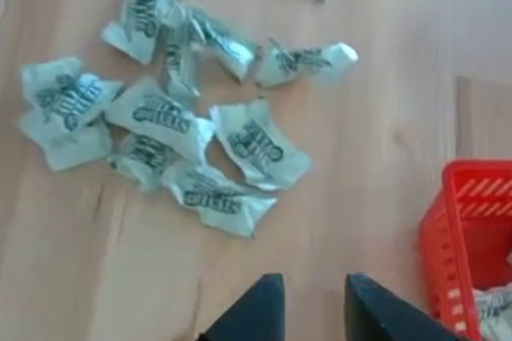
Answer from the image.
**Question:** What size is the packet @ (265, 154) along its longest edge in millimeters? Number only.
**Answer:** 53

**Question:** What width must the gripper clear to close on the packet @ (265, 154) in millimeters? Number only.
**Answer:** 27

